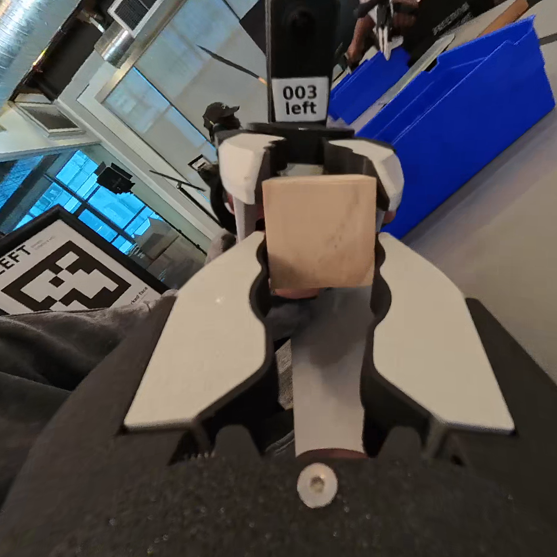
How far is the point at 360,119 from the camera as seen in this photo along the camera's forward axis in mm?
956

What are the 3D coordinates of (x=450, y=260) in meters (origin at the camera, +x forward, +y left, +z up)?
(0.303, -0.173, 0.018)

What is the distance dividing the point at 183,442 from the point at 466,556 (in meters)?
0.048

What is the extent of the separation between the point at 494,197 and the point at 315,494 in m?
0.363

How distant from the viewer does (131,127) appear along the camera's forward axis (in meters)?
5.008

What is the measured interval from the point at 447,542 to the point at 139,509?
4.3cm

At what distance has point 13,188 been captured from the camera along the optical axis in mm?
4434

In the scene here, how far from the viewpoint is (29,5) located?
2683mm

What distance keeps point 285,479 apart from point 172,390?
3.1cm

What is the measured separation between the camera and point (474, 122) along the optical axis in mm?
330

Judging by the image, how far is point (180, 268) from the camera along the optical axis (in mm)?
4367

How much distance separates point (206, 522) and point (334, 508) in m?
0.018

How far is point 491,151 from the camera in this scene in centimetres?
34.7

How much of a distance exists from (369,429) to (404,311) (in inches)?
8.01

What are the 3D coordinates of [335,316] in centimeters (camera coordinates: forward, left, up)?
(40.0, -7.4, -4.7)

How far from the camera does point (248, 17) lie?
10.873 ft

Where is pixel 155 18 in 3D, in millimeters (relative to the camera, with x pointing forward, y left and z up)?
(4101, 1483, 3230)

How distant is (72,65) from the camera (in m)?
4.270
